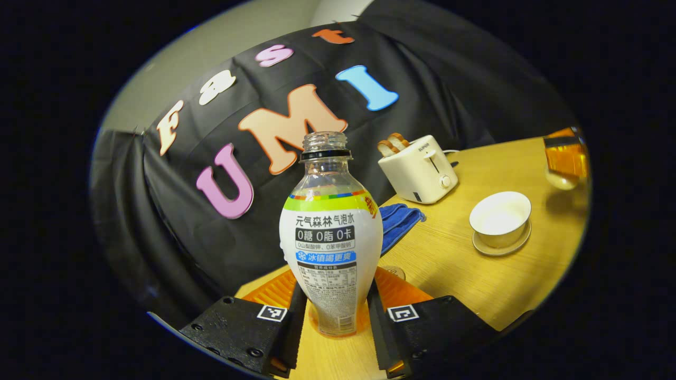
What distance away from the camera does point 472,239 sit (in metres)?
0.17

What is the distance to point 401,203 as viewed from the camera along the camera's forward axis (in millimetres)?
422

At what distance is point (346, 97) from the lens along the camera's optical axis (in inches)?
23.49

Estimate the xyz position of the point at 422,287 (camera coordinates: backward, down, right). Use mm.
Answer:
(-173, 144, 114)

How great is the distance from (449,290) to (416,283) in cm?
5.5

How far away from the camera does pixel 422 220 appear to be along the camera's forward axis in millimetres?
331

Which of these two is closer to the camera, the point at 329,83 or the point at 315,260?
the point at 315,260

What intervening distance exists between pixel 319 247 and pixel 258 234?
0.64 metres

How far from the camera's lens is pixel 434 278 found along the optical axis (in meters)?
0.17

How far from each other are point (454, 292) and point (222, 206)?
0.78m

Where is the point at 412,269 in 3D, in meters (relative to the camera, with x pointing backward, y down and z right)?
(-0.221, 0.136, 0.118)

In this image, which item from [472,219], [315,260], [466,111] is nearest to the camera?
[315,260]

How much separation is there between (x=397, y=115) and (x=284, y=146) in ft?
1.60

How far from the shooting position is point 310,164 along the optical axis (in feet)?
0.28

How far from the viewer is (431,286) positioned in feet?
0.54

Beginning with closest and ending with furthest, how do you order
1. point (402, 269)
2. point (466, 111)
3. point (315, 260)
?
point (315, 260) → point (402, 269) → point (466, 111)

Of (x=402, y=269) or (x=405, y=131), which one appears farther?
(x=405, y=131)

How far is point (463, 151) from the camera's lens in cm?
56.2

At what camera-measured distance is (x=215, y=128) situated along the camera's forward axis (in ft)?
1.82

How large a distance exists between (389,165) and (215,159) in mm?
671

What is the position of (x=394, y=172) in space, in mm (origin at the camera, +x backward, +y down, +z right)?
(-435, -63, 154)

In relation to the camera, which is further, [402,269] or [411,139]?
[411,139]

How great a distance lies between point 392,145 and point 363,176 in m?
0.21
